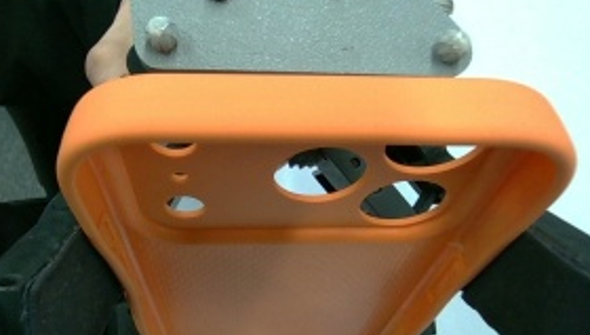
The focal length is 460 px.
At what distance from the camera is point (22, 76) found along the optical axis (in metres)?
0.282

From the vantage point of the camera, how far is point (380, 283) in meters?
0.099

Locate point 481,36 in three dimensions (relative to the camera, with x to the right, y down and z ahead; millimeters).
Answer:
(161, -113, 421)

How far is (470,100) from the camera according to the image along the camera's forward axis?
0.061 metres

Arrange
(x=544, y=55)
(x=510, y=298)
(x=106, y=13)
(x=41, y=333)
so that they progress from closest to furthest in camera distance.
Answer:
(x=41, y=333) < (x=510, y=298) < (x=106, y=13) < (x=544, y=55)

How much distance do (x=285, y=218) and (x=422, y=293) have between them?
41 millimetres

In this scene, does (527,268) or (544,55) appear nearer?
(527,268)

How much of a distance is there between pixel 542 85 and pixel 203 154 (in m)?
0.385

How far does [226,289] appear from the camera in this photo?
0.097m

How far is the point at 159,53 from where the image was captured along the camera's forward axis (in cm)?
9.2

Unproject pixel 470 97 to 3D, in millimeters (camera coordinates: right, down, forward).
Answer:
(22, -9, 62)

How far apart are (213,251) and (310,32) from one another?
0.151 ft

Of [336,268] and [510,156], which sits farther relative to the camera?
[336,268]

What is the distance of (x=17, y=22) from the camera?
0.851 ft

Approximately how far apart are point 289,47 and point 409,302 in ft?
0.214

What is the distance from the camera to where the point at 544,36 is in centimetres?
42.3

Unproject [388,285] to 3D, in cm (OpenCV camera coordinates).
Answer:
(2.0, 2.6, 10.0)

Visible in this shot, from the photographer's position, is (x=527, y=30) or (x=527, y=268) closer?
(x=527, y=268)

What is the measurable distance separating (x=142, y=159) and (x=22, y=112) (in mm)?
455

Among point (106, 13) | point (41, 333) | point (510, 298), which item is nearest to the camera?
point (41, 333)

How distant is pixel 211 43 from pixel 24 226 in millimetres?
348

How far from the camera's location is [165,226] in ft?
0.263

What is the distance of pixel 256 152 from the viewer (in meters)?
0.065
